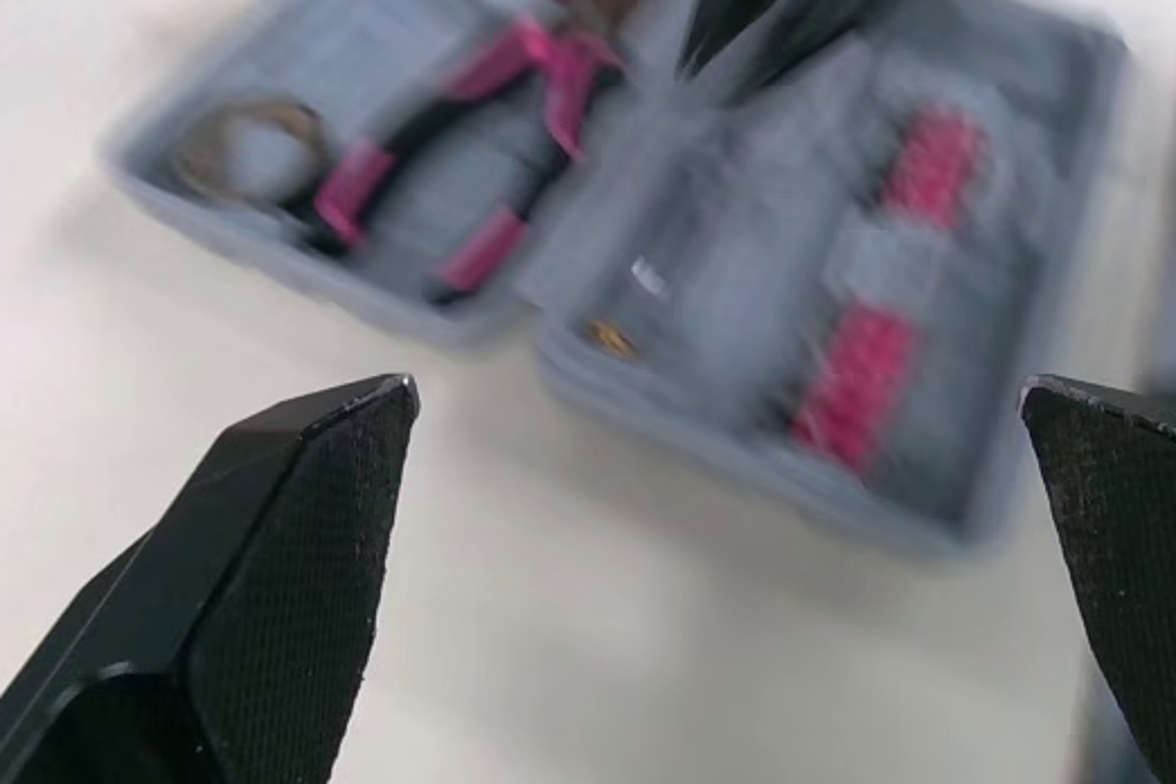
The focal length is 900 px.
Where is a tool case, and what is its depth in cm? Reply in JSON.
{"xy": [776, 174], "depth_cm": 25.9}
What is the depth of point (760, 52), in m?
0.214
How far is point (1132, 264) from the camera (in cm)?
25.9
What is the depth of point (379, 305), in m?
0.222
